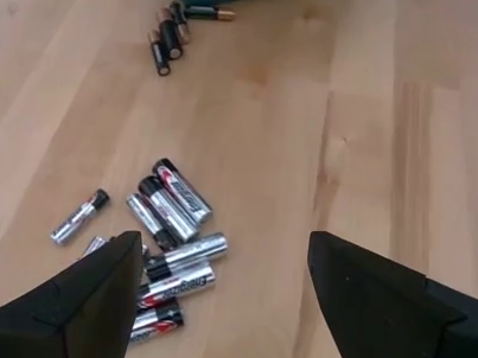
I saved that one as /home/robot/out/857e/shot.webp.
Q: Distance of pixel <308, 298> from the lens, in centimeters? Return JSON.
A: {"result_cm": 22.5}
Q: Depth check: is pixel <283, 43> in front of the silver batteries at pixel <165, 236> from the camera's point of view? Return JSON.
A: {"result": false}
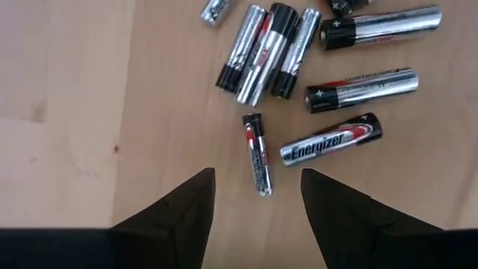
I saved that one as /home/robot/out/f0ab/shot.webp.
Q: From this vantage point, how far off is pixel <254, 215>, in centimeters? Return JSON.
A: {"result_cm": 13.8}
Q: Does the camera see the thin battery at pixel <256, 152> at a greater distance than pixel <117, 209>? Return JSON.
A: {"result": false}
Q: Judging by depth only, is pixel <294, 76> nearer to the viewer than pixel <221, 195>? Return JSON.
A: {"result": true}
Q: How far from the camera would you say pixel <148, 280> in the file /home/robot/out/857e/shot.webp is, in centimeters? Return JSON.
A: {"result_cm": 21.8}
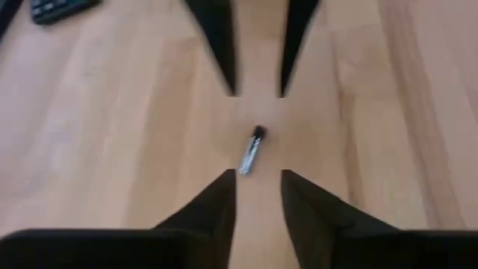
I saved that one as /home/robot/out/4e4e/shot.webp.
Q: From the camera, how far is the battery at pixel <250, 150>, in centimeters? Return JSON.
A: {"result_cm": 21.2}
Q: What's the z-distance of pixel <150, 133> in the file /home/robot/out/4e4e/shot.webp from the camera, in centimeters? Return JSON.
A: {"result_cm": 24.7}
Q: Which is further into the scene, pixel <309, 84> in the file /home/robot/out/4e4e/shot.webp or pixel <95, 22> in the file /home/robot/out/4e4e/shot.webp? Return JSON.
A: {"result": "pixel <95, 22> in the file /home/robot/out/4e4e/shot.webp"}
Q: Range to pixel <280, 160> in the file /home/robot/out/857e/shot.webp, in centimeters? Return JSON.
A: {"result_cm": 27.0}
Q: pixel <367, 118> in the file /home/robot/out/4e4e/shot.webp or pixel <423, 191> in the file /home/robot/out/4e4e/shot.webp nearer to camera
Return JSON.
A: {"result": "pixel <423, 191> in the file /home/robot/out/4e4e/shot.webp"}
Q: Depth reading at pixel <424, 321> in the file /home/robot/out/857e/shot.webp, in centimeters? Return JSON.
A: {"result_cm": 6.8}
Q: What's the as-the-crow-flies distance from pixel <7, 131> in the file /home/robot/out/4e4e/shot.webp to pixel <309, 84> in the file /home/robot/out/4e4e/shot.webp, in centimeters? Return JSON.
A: {"result_cm": 37.1}
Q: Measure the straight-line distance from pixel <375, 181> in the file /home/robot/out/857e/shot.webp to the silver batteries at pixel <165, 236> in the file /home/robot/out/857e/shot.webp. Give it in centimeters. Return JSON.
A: {"result_cm": 14.3}
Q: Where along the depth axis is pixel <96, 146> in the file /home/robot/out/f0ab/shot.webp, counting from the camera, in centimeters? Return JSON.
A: {"result_cm": 14.2}
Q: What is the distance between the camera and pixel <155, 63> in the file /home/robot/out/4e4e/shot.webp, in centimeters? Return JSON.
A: {"result_cm": 28.4}
